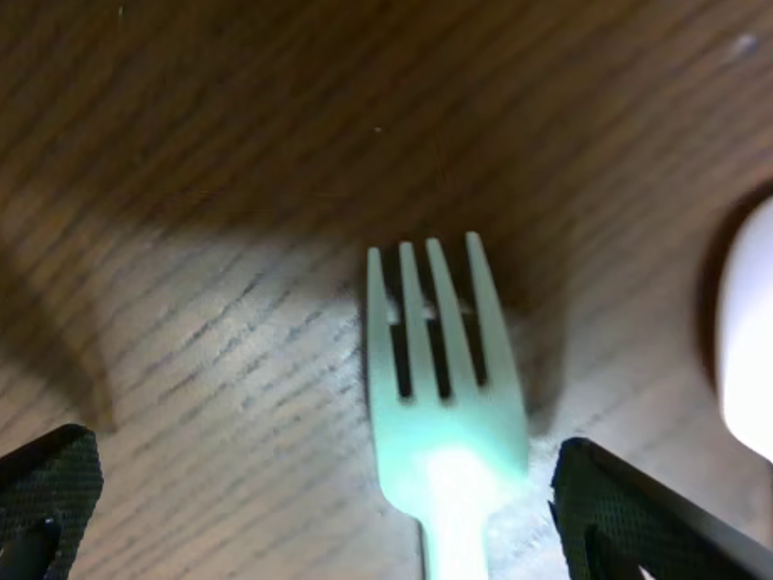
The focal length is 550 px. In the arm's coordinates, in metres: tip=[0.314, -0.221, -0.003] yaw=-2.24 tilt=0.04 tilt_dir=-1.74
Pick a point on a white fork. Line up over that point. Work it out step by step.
White fork: at (443, 414)
Spot straight below the gripper: (319, 441)
Offset right in the image: about 0.020 m
Offset up in the image: about 0.015 m
Image right, in the arm's axes = (cos(yaw), sin(yaw)) = (cos(-2.24), sin(-2.24)) = (-0.620, -0.784)
Image up, in the arm's axes = (-sin(yaw), cos(yaw)) = (0.784, -0.620)
Move = offset right * image right + offset up * image up = 0.020 * (-0.620, -0.784) + 0.015 * (0.784, -0.620) = (-0.001, -0.025) m
Target = tip + move = (0.314, -0.221) + (-0.001, -0.025) = (0.313, -0.246) m
Length of the move = sqrt((-0.001)^2 + (-0.025)^2) = 0.025 m
Already lined up (within 0.02 m)? 0.025 >= 0.02, so no
